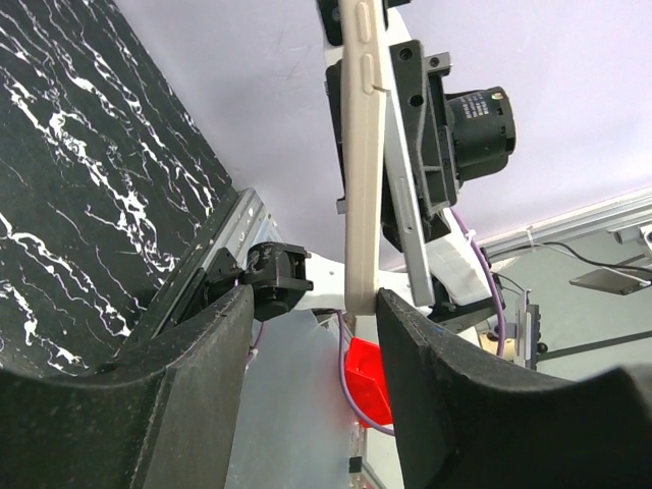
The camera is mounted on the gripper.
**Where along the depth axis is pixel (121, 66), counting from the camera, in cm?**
Roughly 54.5 centimeters from the viewpoint.

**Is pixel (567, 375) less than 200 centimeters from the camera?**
No.

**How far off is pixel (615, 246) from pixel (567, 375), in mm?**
Estimated: 2259 millimeters.

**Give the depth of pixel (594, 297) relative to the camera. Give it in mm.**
Pixel (594, 297) sits about 2842 millimeters away.

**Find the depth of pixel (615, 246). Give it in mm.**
Roughly 725 millimeters from the viewpoint.

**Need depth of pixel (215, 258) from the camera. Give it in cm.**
Approximately 59.7 centimeters.

